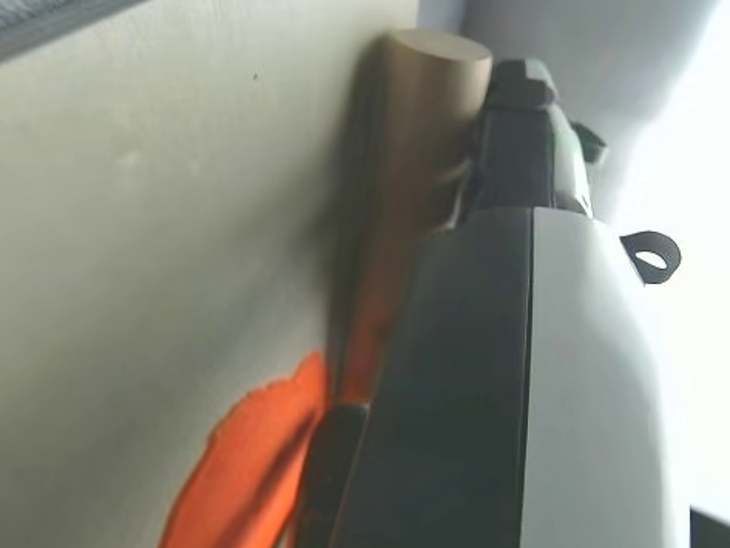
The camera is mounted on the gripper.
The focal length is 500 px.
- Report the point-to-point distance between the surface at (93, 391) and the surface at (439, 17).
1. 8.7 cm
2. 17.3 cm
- 2. 17.3 cm
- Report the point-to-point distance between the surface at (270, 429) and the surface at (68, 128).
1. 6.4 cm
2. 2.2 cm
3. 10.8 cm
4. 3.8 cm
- 3. 10.8 cm
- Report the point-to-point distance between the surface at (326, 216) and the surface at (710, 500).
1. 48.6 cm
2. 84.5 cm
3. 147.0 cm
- 1. 48.6 cm
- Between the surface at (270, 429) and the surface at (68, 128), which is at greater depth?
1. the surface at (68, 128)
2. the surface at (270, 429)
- 2. the surface at (270, 429)
